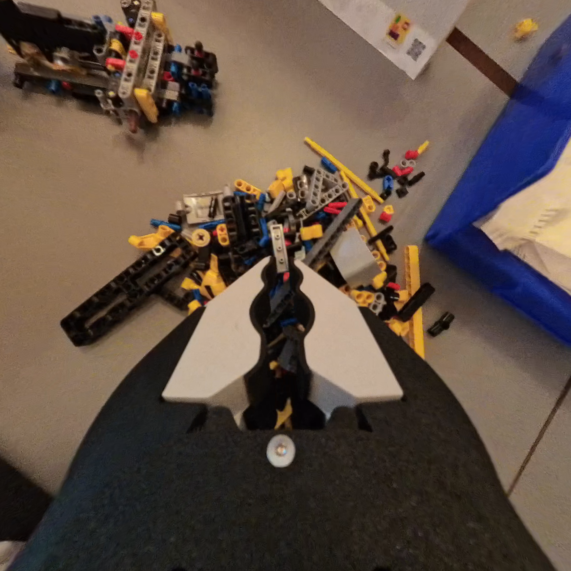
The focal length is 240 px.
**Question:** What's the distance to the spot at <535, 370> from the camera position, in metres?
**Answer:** 0.213 metres

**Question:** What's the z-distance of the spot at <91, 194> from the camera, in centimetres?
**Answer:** 18.4 centimetres

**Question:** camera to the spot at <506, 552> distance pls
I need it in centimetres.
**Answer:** 3.8 centimetres

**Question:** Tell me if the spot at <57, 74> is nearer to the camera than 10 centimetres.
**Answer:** no

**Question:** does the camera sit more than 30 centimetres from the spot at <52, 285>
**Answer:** no

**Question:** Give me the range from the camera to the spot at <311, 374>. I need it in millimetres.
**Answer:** 69 millimetres

